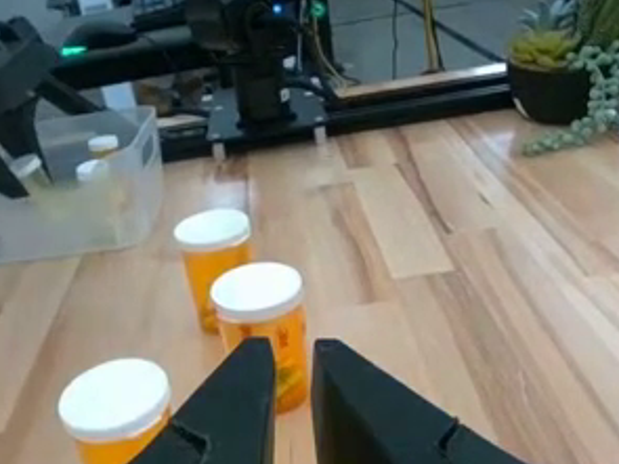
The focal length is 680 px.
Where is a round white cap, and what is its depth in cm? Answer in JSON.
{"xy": [208, 232], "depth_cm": 40.6}
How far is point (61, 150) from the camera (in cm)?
66.4
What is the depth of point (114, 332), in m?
0.454
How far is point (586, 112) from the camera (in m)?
0.623
